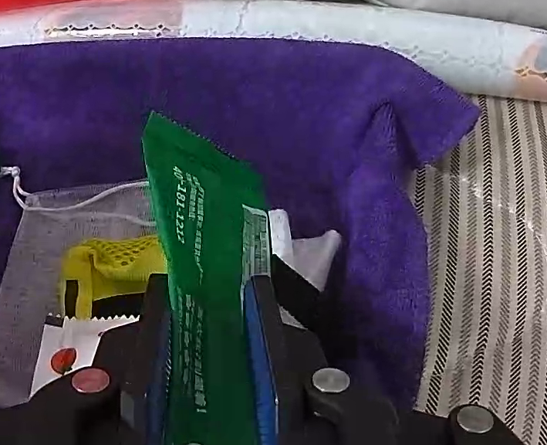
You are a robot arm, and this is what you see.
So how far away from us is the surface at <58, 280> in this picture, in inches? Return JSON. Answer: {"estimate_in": 7.2}
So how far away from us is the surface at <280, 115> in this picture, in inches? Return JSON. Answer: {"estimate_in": 7.7}
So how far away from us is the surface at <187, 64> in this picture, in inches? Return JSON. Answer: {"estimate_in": 8.1}
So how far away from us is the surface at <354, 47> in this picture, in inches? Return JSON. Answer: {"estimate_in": 7.5}
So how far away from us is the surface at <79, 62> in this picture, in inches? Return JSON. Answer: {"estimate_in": 8.6}
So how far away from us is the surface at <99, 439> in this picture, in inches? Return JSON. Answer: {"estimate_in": 2.7}
